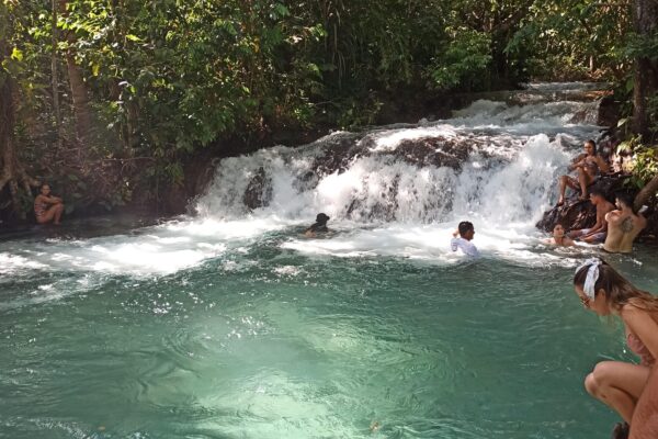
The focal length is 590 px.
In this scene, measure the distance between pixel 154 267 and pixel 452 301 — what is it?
3904mm

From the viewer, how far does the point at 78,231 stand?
1045cm

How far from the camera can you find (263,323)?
18.9ft

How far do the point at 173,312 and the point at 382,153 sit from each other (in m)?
6.14

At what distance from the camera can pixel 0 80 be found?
9586mm

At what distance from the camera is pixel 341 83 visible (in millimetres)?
14547

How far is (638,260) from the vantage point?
24.6 feet

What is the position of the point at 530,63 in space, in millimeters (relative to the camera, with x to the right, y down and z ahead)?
(6266, -4866, 18312)

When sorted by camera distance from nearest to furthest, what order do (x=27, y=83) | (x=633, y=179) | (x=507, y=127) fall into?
(x=633, y=179) < (x=27, y=83) < (x=507, y=127)

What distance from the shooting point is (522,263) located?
7.34m

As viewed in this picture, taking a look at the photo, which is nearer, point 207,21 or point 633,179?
point 633,179

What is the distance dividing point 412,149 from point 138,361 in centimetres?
714

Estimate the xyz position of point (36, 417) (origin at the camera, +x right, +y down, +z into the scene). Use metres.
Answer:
(-2.03, 1.37, 4.08)

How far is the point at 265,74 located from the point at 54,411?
10032mm

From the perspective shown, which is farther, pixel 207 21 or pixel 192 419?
pixel 207 21

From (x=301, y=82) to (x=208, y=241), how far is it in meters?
5.65

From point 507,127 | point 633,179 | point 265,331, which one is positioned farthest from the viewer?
point 507,127

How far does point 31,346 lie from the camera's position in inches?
207

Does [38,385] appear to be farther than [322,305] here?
No

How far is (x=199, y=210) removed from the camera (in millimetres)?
12117

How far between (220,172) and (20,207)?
3.86 meters

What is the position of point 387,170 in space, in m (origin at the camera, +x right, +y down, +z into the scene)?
(1.08, -0.90, 10.83)

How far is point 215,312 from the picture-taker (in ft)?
19.9
